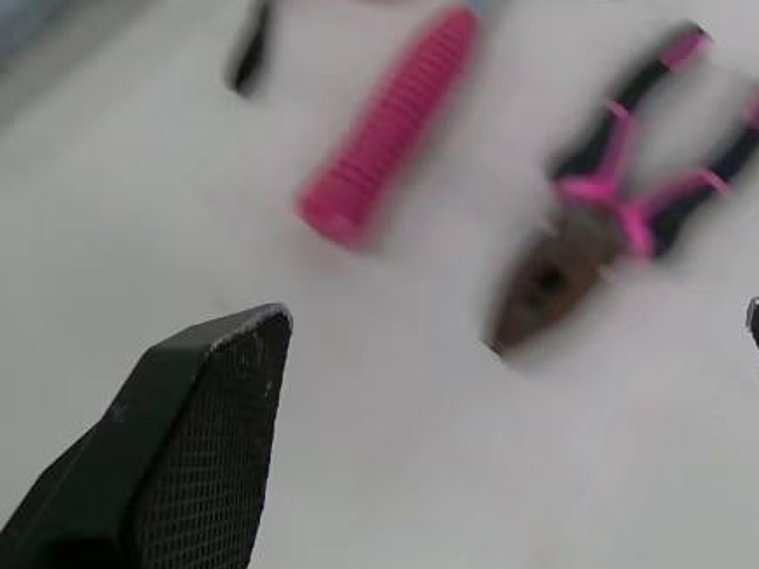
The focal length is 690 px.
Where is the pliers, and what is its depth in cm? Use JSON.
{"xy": [602, 224], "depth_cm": 21.3}
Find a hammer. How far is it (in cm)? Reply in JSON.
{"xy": [339, 199], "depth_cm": 21.0}
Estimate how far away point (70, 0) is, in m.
0.232
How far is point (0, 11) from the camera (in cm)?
21.3
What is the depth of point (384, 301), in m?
0.210
